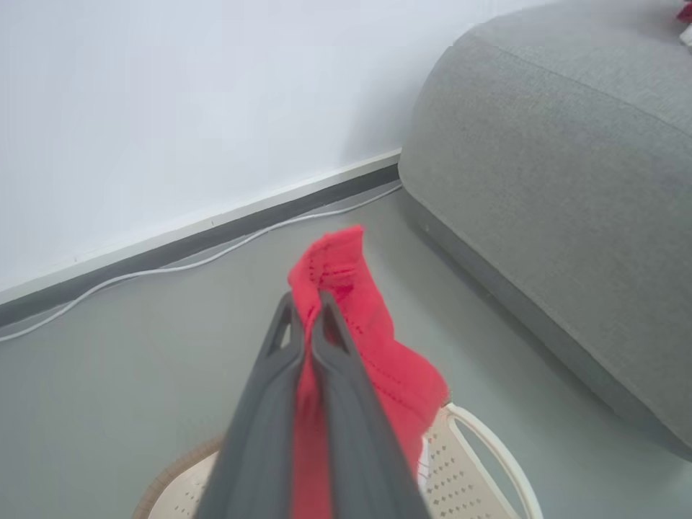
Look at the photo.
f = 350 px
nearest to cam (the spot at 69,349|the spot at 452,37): spot at 69,349
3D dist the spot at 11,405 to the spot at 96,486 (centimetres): 19
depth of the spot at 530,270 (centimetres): 44
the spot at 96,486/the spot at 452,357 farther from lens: spot at 452,357
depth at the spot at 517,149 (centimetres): 41
